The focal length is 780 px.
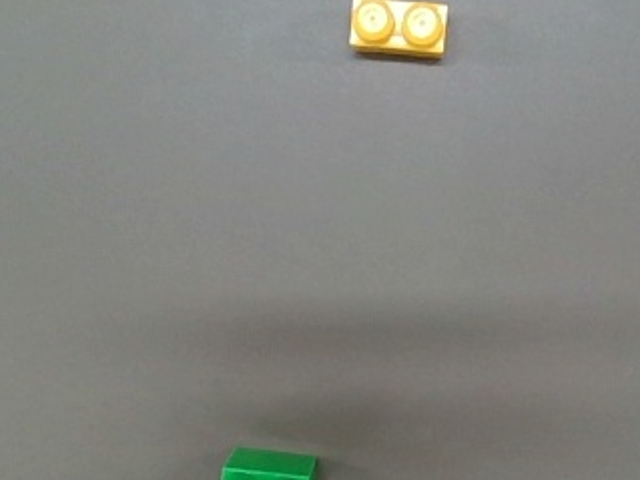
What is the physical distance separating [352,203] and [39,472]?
31.6 centimetres

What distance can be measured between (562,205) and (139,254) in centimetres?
30.7

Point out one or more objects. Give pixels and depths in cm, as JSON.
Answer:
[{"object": "yellow block", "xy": [402, 25], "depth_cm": 49.4}]

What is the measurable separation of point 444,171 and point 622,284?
0.504ft

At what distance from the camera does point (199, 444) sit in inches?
23.50

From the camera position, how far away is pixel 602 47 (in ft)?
1.72

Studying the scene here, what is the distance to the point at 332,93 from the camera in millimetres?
550

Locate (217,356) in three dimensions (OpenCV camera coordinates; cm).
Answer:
(-7.4, 8.6, 58.5)

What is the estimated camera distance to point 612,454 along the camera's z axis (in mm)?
563

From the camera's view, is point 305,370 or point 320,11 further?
point 305,370

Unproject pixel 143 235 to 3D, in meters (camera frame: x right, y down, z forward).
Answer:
(-0.126, -0.003, 0.578)

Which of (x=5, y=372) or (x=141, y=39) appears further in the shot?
(x=5, y=372)

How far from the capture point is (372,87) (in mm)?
546

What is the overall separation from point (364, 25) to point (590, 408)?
0.32 m

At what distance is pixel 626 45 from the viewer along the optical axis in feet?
1.71

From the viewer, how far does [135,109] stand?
566 millimetres

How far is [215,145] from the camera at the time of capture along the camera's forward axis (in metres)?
0.56
